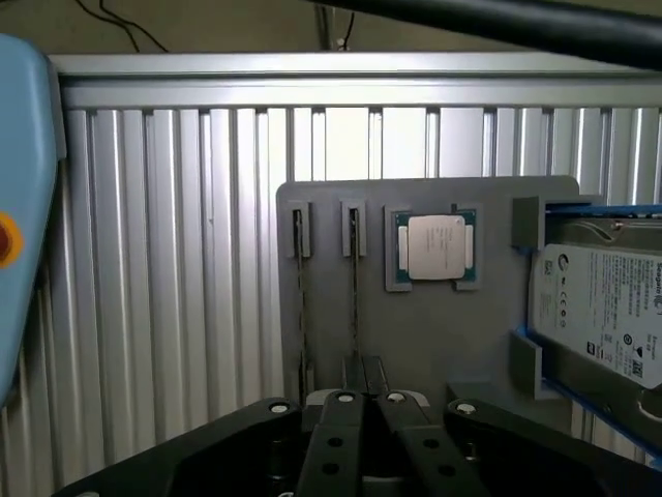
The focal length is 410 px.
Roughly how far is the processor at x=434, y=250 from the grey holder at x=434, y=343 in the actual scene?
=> 6.8 cm
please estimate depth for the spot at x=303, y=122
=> 28.4 cm
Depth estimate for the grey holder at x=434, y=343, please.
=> 28.7 cm
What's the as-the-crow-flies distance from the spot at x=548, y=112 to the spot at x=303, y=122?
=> 17.2 cm
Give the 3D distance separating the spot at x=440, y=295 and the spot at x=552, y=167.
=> 12.0 cm
